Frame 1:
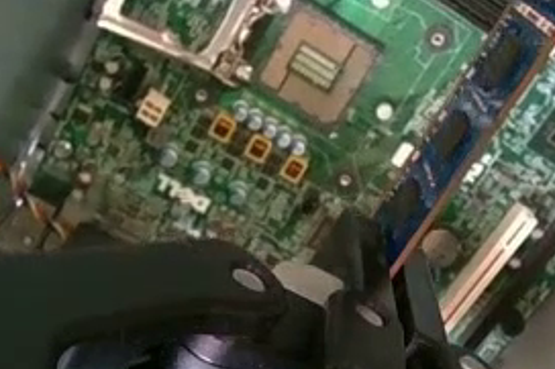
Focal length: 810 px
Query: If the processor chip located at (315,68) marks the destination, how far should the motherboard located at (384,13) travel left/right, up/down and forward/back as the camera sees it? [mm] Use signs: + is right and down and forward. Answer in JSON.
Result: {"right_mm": -29, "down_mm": 20, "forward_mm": 10}
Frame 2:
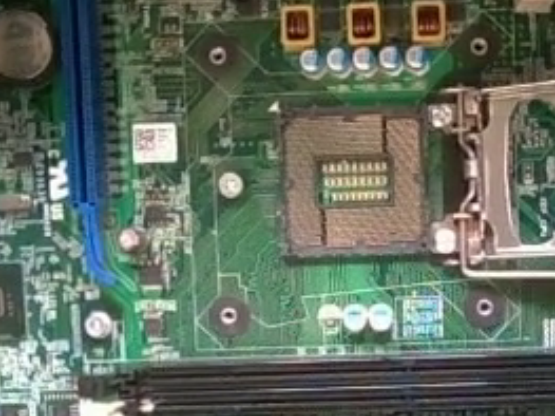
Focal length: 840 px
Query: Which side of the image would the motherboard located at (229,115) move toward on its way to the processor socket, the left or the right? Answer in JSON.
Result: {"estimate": "right"}
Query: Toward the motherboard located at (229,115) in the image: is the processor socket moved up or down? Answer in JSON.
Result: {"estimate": "up"}
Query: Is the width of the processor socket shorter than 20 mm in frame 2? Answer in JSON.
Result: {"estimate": false}
